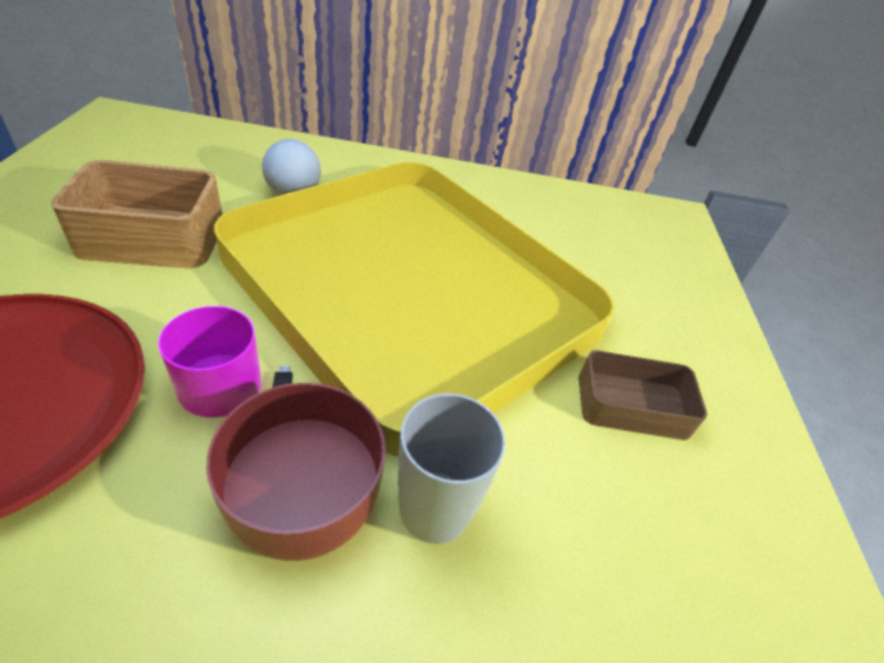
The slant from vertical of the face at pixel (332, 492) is 90 degrees.
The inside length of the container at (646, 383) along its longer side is 3.3in.
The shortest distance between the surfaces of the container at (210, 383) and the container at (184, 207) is 4.4in.
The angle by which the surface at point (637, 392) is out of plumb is 90 degrees.
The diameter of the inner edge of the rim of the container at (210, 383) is 2.3in.
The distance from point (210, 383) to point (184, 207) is 10.1in.
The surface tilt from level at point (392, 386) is 0 degrees.
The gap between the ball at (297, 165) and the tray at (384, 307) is 0.4in.
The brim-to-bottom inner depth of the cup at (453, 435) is 3.1in.
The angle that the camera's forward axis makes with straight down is 45 degrees.
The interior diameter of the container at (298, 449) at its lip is 3.9in.
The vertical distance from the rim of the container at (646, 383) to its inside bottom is 1.0in.
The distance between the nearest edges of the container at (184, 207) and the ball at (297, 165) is 2.2in.
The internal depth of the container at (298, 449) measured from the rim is 1.4in.
